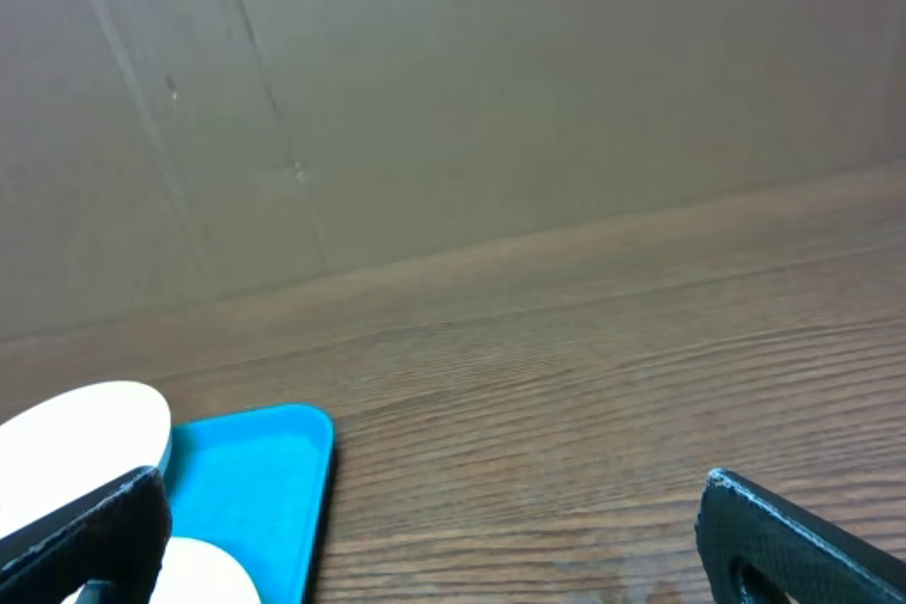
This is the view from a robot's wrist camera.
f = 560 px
[INFO] the turquoise tray located at 251,458 separation from fingertips: 32 cm
[INFO] sideways alignment to the white plate located at 91,434: 26 cm left
[INFO] tool tip to the white plate located at 91,434 along axis: 27 cm
